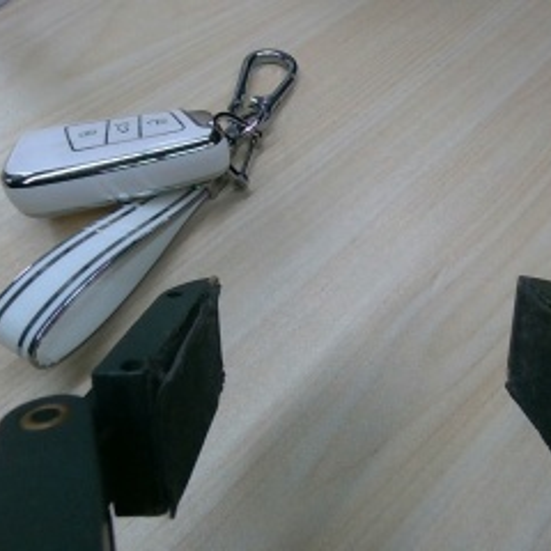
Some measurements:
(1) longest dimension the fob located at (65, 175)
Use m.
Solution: It's 0.066 m long.
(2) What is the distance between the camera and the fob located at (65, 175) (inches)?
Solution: I'd estimate 5.7 in.
